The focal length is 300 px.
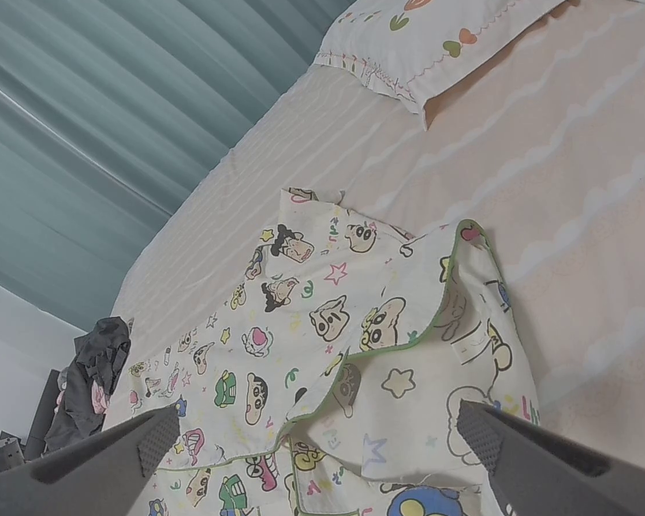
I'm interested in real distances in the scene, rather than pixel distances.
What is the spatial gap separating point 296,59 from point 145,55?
0.722m

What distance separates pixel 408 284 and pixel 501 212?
98 mm

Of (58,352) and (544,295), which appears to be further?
(58,352)

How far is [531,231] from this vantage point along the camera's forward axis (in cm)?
18.5

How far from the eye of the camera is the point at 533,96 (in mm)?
237

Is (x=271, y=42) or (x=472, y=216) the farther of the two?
(x=271, y=42)

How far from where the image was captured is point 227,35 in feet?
3.728

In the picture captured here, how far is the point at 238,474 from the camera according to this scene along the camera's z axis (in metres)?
0.239

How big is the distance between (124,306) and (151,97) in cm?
100.8

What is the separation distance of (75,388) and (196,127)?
4.172ft

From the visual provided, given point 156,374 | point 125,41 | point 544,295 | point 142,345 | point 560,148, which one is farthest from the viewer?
point 125,41

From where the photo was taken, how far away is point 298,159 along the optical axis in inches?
21.73

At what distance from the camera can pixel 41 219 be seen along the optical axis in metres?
1.469

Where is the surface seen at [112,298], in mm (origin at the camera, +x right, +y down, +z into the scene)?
(-1624, 308, 2000)

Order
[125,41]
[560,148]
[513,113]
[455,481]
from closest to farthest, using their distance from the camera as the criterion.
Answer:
1. [455,481]
2. [560,148]
3. [513,113]
4. [125,41]

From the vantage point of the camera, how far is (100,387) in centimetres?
67.7

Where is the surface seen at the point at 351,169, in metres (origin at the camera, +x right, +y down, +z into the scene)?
(0.040, -0.119, 0.394)

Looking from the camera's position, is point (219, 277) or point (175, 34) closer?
point (219, 277)

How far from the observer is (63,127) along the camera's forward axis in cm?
119.8

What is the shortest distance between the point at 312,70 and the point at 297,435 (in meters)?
1.068

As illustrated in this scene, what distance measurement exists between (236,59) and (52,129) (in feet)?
3.545

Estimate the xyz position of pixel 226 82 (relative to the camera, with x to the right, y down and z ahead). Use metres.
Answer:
(-0.454, -0.846, 1.273)

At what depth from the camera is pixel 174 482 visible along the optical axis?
0.295m
